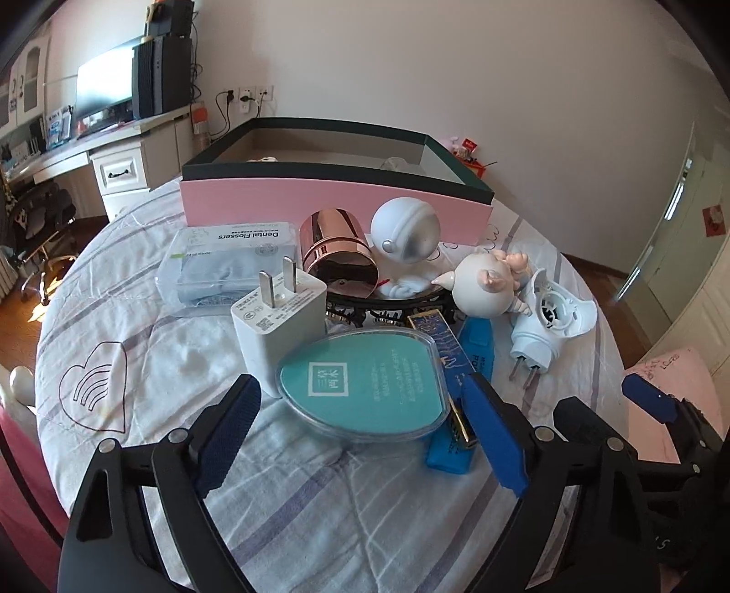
farther from viewpoint the pig figurine near column 484, row 284 vs the white charger near column 278, row 324 = The pig figurine
distance from camera to the white ball near column 405, row 231 = 16 cm
how much farther the rose-gold cup near column 337, row 251 is than the blue packet near column 450, row 455 = 5 cm
point column 411, row 513 z-depth = 9 cm
the teal oval case near column 365, row 388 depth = 11 cm
dist the pig figurine near column 484, row 284 to the dental flosser pack near column 227, row 264 = 15 cm
